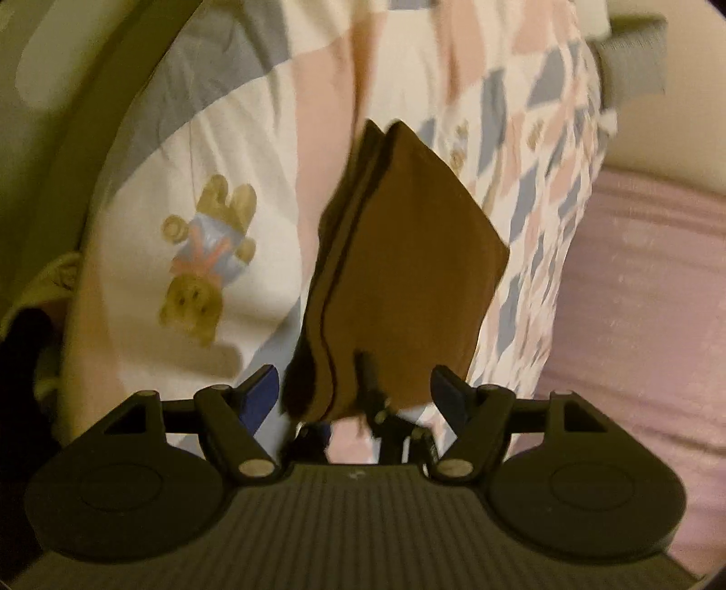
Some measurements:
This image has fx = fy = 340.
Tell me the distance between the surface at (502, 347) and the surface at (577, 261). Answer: Just about 57.1 in.
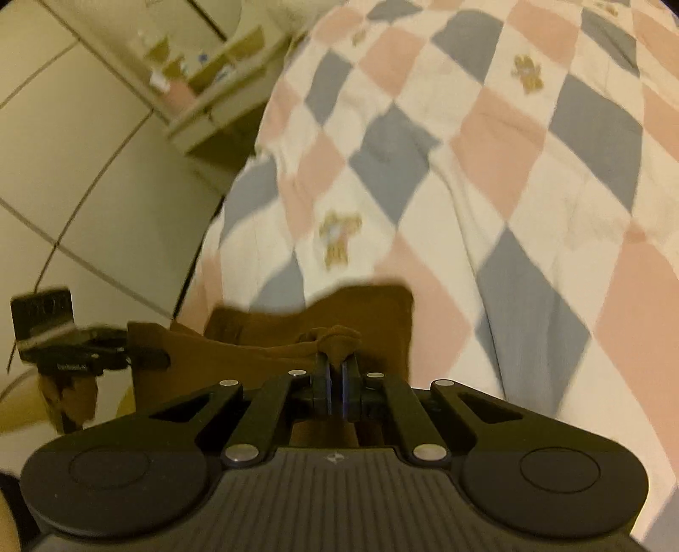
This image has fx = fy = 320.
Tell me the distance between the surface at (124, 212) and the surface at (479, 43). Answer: Just about 57.1 in.
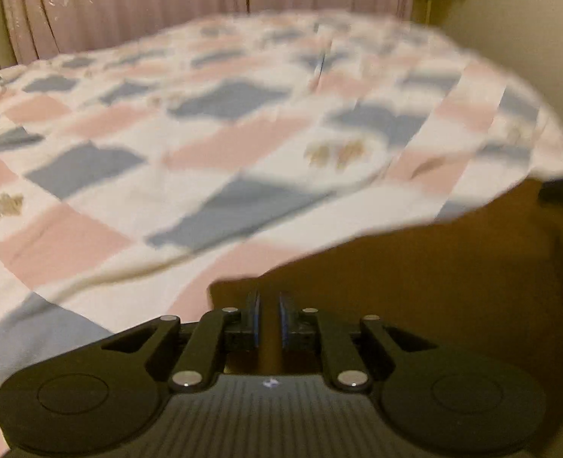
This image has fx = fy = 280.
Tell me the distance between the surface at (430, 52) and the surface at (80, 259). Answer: Just about 38.6 in.
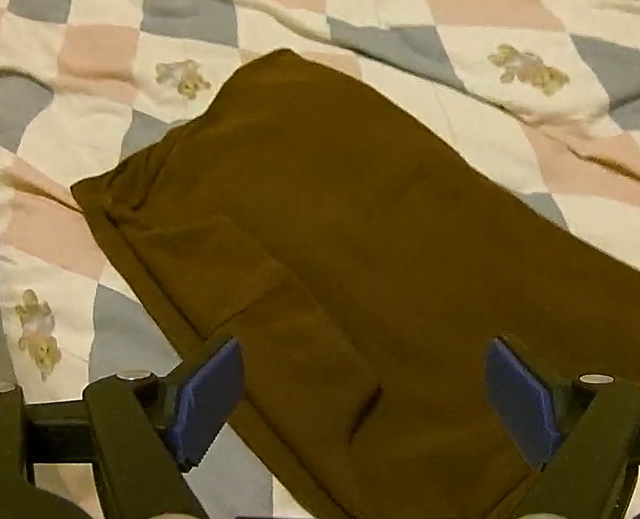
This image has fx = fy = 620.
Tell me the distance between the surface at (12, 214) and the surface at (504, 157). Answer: Just about 17.8 in.
